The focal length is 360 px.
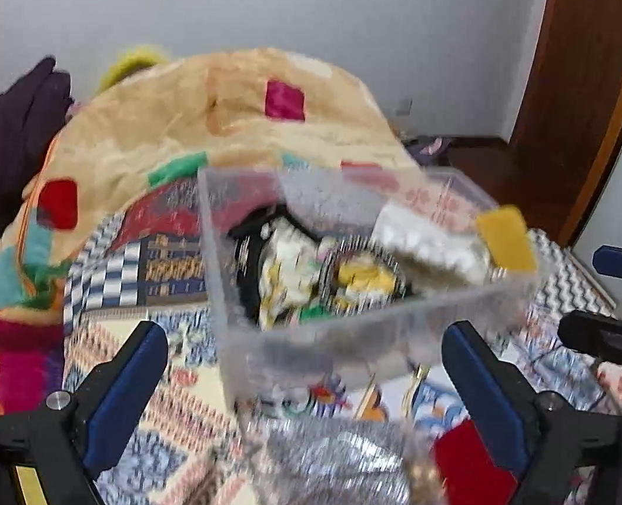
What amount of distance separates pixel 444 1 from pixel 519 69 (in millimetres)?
788

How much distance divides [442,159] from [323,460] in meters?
1.567

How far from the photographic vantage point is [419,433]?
0.671 feet

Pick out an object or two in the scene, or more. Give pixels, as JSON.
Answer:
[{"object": "clear bin", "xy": [381, 316]}]

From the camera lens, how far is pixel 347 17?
1.336m

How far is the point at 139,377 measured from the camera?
87 millimetres

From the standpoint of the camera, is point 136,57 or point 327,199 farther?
point 136,57

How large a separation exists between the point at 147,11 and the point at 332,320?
1.440m

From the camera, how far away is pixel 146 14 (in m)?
1.062

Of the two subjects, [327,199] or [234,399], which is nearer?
[234,399]

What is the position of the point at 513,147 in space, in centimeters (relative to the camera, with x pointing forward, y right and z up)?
(206.1, 135.3, 67.1)

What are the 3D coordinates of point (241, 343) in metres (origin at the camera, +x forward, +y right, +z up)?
(0.159, -0.031, -0.042)

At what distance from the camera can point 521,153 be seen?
1995 millimetres

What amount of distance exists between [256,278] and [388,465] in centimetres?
15.2

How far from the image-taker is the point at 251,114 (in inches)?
25.31

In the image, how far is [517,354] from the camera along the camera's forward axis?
0.859 feet

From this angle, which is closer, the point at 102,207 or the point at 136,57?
the point at 102,207

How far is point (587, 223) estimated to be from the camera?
1.103 m
